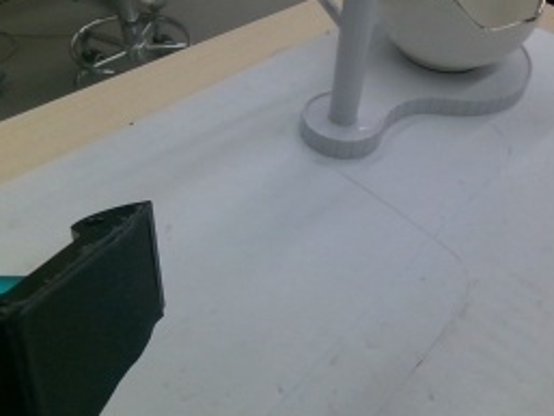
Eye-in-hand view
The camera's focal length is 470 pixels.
Could you check which is nearer to the camera, pixel (214, 11) or pixel (11, 89)? pixel (11, 89)
Estimate, in the real 3D scene, the distance from pixel (438, 380) to pixel (82, 369). 0.191 meters
Is pixel (121, 167) further back in the scene than pixel (82, 369)? yes
Taking depth into account, what's the distance between pixel (214, 11) and pixel (111, 190)? 1.551 meters
Looking at this photo, what's the depth of pixel (438, 380)? 0.218 meters
How far is pixel (111, 190) from where the picture was taken? 0.291 meters
